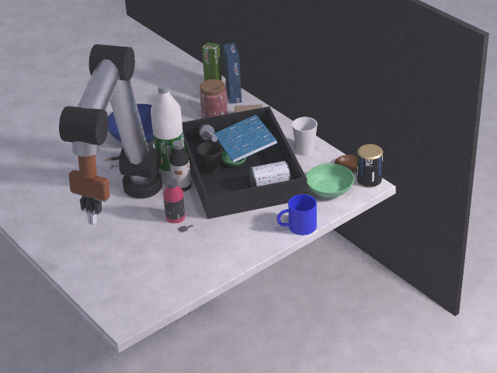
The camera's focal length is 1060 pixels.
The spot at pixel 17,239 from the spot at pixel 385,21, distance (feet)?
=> 4
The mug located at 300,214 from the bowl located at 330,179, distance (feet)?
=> 1
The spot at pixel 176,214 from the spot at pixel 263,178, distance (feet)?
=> 1
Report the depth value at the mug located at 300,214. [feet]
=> 10
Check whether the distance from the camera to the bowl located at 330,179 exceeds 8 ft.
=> yes
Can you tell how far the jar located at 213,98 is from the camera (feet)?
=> 11
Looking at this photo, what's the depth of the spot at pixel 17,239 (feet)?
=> 10
